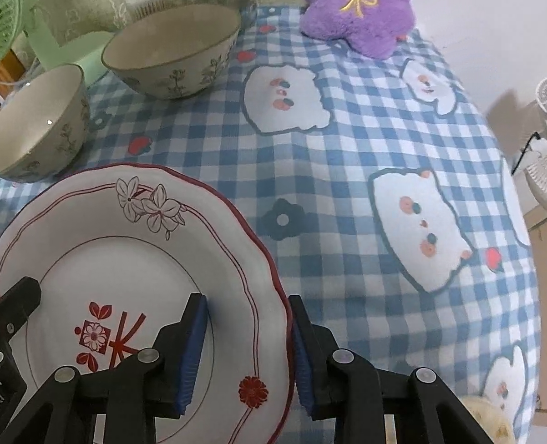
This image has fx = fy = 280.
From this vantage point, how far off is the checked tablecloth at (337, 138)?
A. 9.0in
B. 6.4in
A. 9.0in
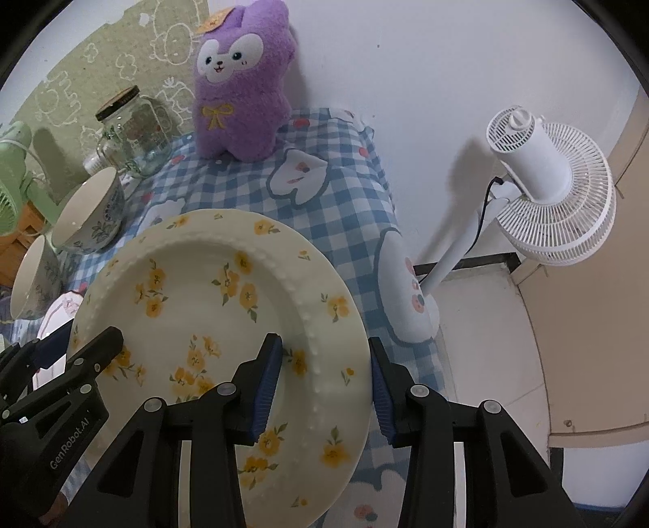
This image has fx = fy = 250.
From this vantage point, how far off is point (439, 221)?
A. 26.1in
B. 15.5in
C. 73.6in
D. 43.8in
A. 26.1in
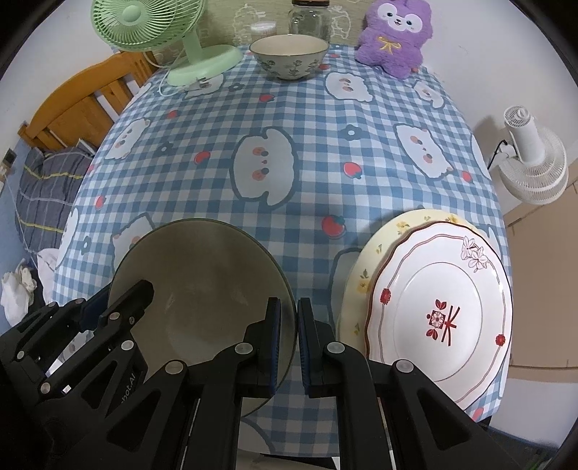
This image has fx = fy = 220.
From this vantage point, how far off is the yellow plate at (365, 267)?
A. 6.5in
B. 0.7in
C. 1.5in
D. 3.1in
A. 6.5in
